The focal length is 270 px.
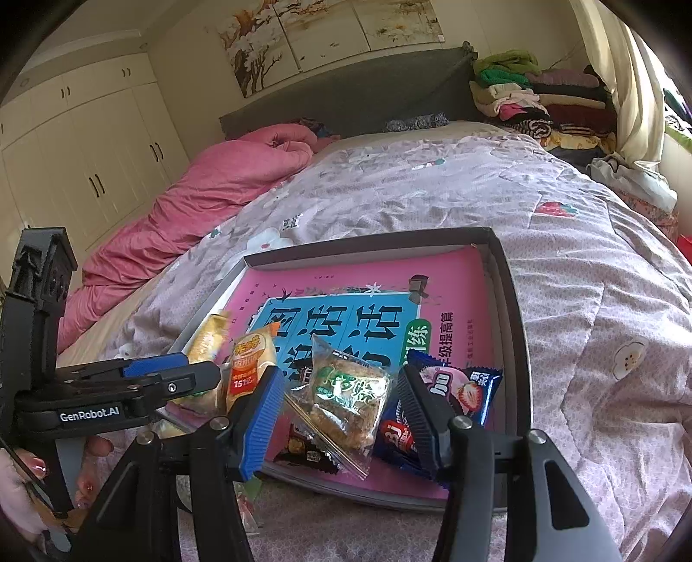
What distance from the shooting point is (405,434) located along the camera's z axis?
11.8 centimetres

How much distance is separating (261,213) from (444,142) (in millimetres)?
606

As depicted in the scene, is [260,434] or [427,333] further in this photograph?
[427,333]

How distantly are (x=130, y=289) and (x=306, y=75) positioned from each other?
2.105m

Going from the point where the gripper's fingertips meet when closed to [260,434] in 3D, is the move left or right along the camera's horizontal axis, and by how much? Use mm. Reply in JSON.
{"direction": "left", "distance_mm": 30}

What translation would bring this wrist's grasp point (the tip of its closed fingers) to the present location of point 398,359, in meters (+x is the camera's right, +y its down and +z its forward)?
(0.038, 0.004, 0.051)

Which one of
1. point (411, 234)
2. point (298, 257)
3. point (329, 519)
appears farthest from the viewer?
point (298, 257)

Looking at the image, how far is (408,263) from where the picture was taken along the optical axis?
10.02 inches

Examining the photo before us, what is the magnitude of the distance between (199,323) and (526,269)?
1.122 feet

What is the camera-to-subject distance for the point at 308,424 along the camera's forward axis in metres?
0.121

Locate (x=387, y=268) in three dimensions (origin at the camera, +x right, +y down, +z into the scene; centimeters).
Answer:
(4.5, -3.4, 26.1)

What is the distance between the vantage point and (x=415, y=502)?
9.7 centimetres

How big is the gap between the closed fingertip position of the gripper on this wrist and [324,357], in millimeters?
22

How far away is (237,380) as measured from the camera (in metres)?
0.182

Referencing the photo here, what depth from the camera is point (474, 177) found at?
43.4cm

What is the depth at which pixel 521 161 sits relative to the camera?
18.07 inches

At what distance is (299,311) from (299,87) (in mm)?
2192

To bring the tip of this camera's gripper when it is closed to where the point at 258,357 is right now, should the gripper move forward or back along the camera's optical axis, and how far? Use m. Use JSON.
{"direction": "forward", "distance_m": 0.061}

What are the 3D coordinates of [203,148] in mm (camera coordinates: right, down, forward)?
(-1463, -1618, 2165)

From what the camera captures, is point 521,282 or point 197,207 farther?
point 197,207

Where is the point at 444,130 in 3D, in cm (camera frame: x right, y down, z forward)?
(53.3, -89.8, 110.2)

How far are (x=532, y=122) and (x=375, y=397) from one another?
1.563 m

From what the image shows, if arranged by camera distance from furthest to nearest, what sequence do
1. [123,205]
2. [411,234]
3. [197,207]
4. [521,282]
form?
1. [123,205]
2. [197,207]
3. [411,234]
4. [521,282]

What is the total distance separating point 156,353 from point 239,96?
8.444 feet

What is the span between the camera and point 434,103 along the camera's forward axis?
4.478ft

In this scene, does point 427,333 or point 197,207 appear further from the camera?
point 197,207

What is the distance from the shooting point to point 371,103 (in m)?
1.509
